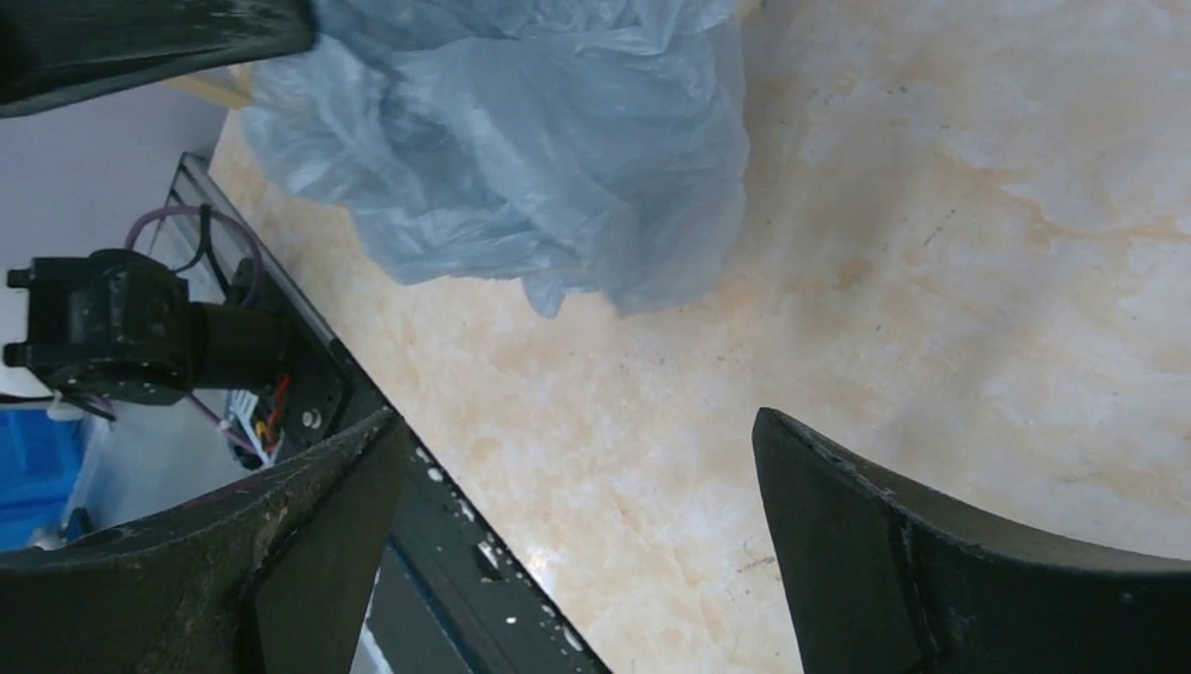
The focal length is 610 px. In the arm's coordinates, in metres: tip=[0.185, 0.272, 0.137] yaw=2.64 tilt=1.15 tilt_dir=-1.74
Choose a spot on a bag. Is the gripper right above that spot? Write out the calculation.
Bag: at (534, 156)
Spot straight below the gripper: (760, 434)
Error right in the picture ≈ 0.001 m
Error up in the picture ≈ 0.061 m
Picture right, in the arm's axes = (cos(yaw), sin(yaw)) = (cos(2.64), sin(2.64)) = (-0.877, 0.481)
Picture up, in the arm's axes = (-sin(yaw), cos(yaw)) = (-0.481, -0.877)
Move = error right * picture right + error up * picture up = 0.001 * (-0.877, 0.481) + 0.061 * (-0.481, -0.877) = (-0.030, -0.053) m
Goal = tip + move = (0.185, 0.272) + (-0.030, -0.053) = (0.155, 0.219) m
Length of the move = sqrt((-0.030)^2 + (-0.053)^2) = 0.061 m
Lined up (within 0.02 m)? 0.061 >= 0.02, so no
